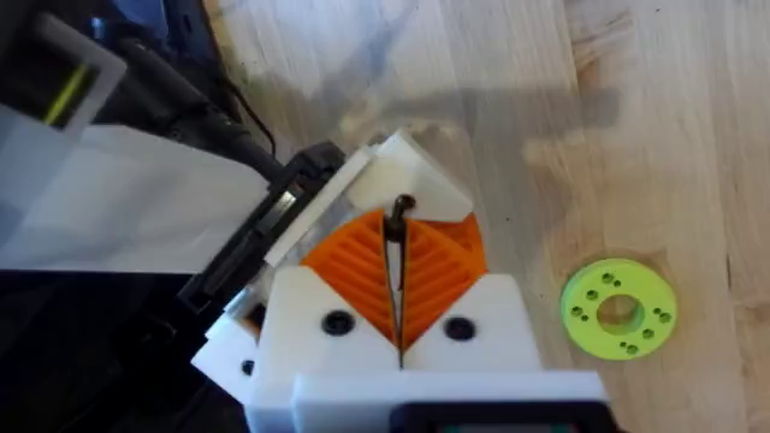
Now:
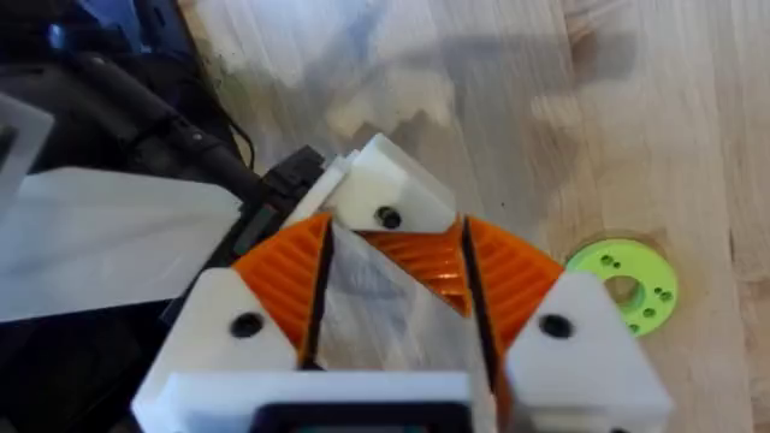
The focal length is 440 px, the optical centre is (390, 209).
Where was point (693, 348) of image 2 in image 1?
[691, 372]
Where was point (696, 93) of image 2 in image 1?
[693, 120]
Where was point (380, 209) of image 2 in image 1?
[403, 197]
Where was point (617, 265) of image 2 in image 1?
[617, 283]
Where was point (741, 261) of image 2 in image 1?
[738, 285]
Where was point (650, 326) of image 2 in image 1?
[648, 348]
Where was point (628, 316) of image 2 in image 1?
[628, 337]
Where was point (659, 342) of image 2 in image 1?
[658, 364]
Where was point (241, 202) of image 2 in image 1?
[268, 182]
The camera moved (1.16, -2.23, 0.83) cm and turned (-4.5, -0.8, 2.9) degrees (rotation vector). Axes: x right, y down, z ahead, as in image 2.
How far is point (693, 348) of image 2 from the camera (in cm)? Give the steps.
In image 1: (691, 372)
Lens distortion: small
Corrected for the turn = (691, 372) rotated by (4.5, 0.8, -2.9) degrees = (700, 320)
Shift in y = 320 - 348 = -28 px
Pixels from centre = 320 - 209 = 111 px
Depth = (focal length * move down - pixels from centre * move ahead) / shift = (440 * (-2.23) - 111 * 0.83) / (-28) = (-981.2 - 92.13) / (-28) = -1073.33 / (-28) = 38.3 cm
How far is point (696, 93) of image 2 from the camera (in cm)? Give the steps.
In image 1: (693, 120)
Lens distortion: small
Corrected for the turn = (693, 120) rotated by (4.5, 0.8, -2.9) degrees = (703, 66)
Shift in y = 66 - 93 = -27 px
Pixels from centre = 66 - 209 = -143 px
Depth = (focal length * move down - pixels from centre * move ahead) / shift = (440 * (-2.23) - (-143) * 0.83) / (-27) = (-981.2 - (-118.69)) / (-27) = -862.51 / (-27) = 31.9 cm
